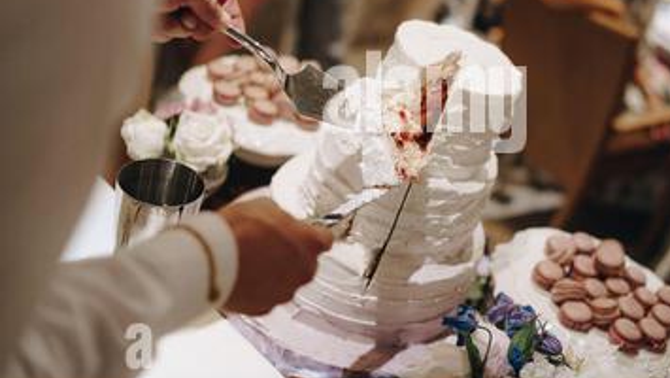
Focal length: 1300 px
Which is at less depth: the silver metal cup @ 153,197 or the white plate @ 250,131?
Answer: The silver metal cup
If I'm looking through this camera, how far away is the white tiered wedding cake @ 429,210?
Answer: 1.36 m
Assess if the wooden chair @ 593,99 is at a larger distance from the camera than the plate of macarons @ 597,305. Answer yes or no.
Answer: Yes
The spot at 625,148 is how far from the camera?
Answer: 2.60 m
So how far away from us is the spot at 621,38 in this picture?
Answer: 2.30 m
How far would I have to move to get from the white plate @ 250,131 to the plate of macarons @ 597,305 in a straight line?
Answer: 0.49 m
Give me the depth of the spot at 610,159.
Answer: 2.59 m
